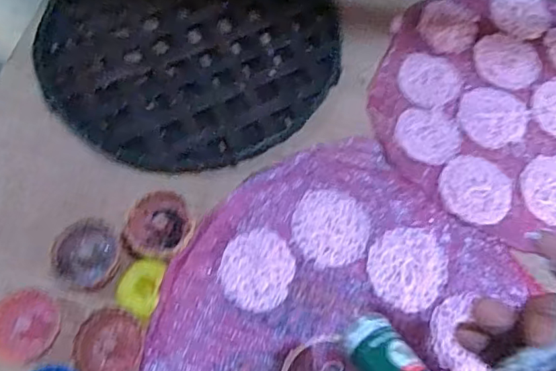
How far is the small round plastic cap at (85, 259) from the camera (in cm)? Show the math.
Edges: (87, 218), (87, 291)
True span: about 6.9 cm
Span in pixels = 291 - 218 = 73 px
Focal length: about 520 px
Depth = focal length * true span / span in pixels = 520 * 6.9 / 73 = 49.2 cm
